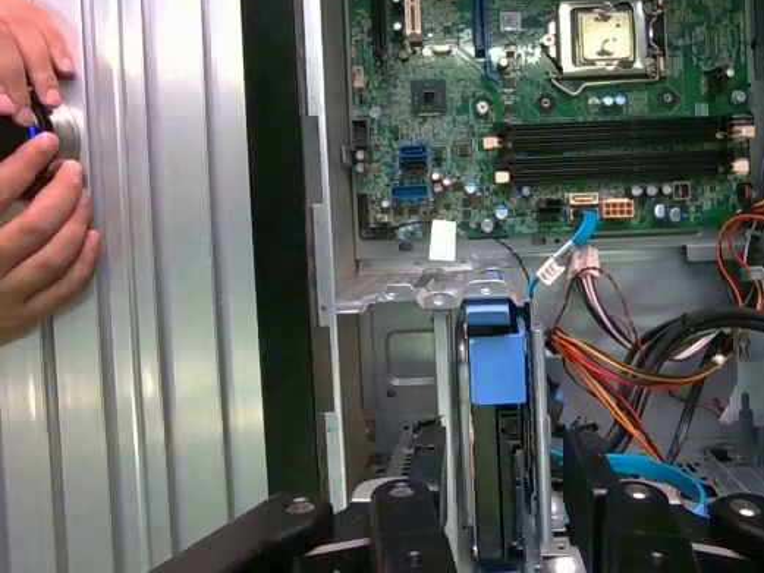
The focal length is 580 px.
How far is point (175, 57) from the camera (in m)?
0.377
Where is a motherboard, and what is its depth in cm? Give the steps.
Pixel: (549, 16)
Opposite edges: (351, 55), (747, 45)
Span in the image = √((747 − 351)² + (55 − 45)²) = 396 px
Physical span ≈ 24.5 cm
Distance from the camera = focal length × physical span / span in the image = 580 × 24.5 / 396 = 35.9 cm
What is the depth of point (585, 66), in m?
0.353
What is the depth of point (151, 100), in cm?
37.8
